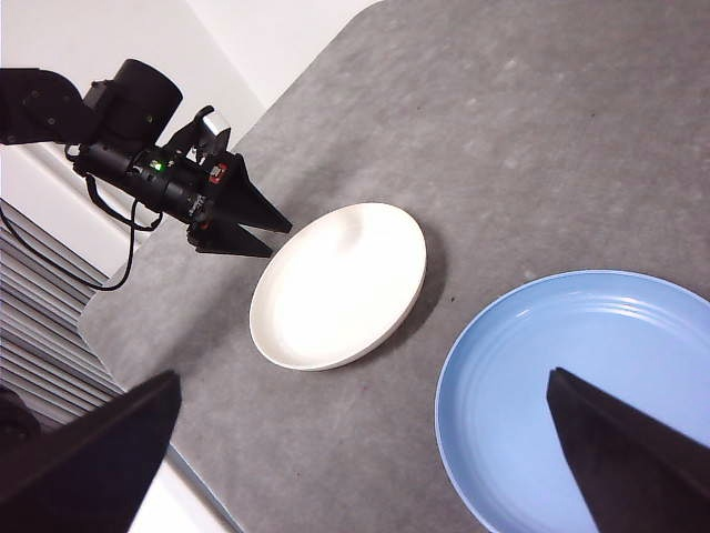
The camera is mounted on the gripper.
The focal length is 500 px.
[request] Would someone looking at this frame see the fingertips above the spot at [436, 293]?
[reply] No.
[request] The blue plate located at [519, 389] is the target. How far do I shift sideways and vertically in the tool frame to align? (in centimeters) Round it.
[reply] To line the gripper up with the blue plate located at [519, 389] in its own frame, it should move 11 centimeters to the right and 14 centimeters down.
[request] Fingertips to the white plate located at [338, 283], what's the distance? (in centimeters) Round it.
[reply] Around 39 centimeters to the white plate located at [338, 283].
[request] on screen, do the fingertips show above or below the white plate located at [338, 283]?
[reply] The fingertips appear below the white plate located at [338, 283] in the 2D image.
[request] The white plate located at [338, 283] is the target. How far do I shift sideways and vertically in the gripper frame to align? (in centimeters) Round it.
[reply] The in-plane displacement from the gripper axis to the white plate located at [338, 283] amounts to 3 centimeters to the left and 13 centimeters down.
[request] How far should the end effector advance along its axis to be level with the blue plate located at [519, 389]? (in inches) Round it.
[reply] About 8 inches along the axis.
